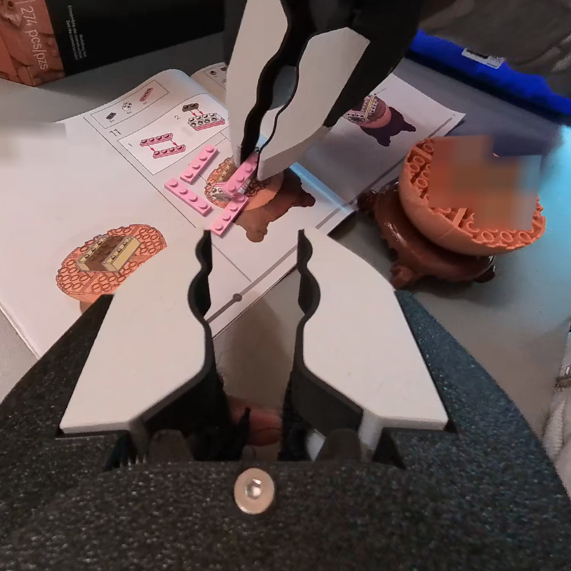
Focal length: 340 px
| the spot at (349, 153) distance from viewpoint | 26 centimeters. |
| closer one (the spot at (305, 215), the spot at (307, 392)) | The spot at (307, 392). |
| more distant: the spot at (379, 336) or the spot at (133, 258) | The spot at (133, 258). |
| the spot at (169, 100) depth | 23 centimeters. |
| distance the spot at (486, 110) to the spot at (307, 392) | 40 centimeters. |
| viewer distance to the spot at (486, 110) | 36 centimeters. |
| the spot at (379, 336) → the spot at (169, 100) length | 23 centimeters. |
